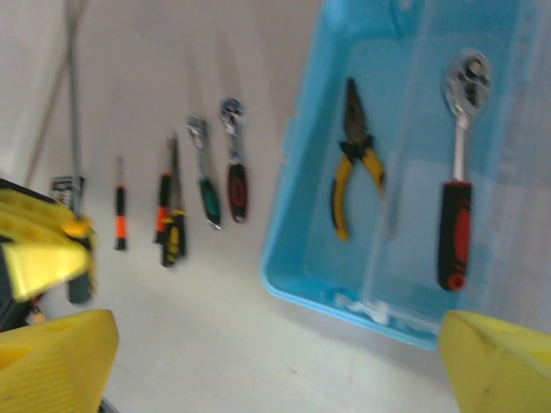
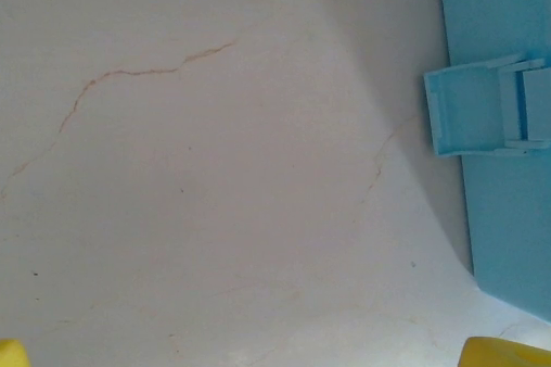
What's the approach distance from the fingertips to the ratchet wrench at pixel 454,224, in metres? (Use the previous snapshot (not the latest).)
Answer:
0.107
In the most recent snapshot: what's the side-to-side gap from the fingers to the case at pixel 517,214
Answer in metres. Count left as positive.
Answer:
-0.144
